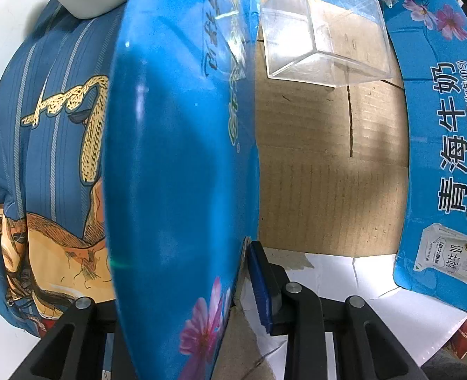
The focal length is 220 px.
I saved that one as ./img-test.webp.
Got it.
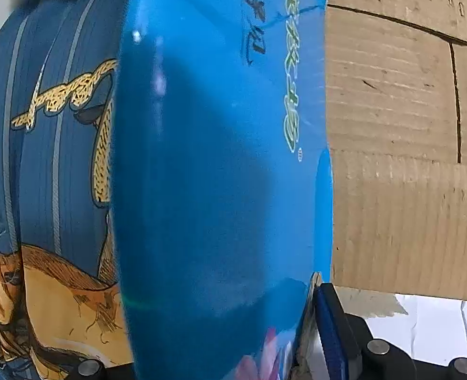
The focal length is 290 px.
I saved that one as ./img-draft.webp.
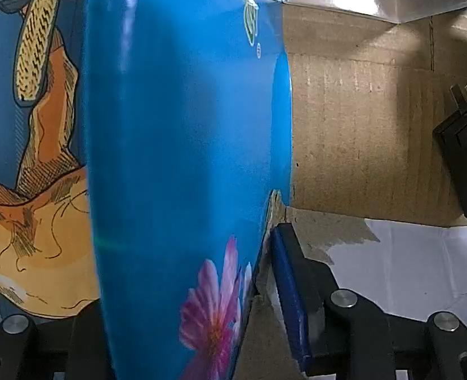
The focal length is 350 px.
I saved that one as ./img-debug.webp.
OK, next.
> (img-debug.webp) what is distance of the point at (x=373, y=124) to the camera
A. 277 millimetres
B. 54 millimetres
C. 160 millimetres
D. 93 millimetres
A.
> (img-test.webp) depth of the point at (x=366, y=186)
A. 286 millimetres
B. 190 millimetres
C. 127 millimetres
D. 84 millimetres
B.
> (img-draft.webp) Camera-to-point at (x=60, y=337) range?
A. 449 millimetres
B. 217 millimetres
B.
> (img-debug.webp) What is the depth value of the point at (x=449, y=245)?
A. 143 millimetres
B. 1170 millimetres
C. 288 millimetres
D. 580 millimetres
C.
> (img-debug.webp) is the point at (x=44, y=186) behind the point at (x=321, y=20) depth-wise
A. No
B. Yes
A.
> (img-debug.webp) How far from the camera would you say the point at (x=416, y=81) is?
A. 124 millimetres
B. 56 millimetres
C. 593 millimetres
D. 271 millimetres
D.
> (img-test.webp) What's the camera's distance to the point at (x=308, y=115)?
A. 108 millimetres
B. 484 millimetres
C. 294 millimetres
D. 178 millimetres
D.
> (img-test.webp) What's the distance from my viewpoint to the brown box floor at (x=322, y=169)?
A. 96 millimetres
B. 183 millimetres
B.
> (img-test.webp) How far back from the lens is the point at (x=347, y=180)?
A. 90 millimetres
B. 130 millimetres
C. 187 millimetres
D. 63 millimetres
C.
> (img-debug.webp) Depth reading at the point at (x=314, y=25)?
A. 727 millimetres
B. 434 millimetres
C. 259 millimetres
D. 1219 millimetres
C.
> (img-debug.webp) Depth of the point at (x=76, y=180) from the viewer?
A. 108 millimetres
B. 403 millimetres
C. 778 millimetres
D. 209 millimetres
D.
